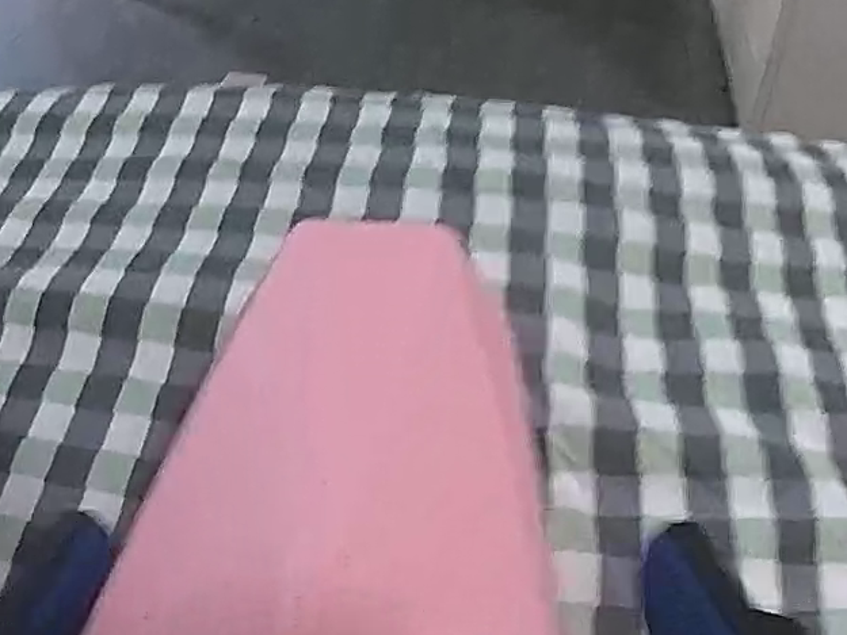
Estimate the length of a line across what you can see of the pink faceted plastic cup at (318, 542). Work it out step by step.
True size ≈ 5.4 cm
Edge pixels: (116, 556), (545, 527)
Apparent size = sqrt((545 - 116)^2 + (556 - 527)^2) = 430 px
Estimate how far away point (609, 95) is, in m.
1.26
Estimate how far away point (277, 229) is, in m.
0.22
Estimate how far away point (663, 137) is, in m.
0.24
